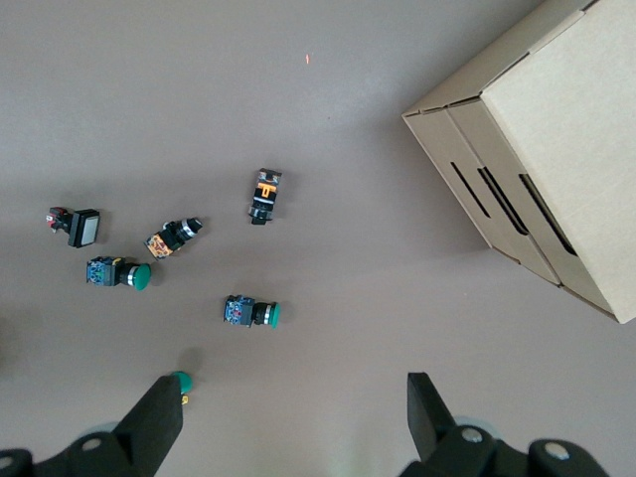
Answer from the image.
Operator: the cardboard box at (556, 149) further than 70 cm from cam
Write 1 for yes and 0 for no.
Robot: 0
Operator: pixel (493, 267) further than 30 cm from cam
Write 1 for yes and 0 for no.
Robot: 1
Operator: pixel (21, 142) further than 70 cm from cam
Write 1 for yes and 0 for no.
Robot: 0
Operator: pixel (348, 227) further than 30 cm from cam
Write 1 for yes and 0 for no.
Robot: 1
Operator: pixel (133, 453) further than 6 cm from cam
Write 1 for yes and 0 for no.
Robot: 1
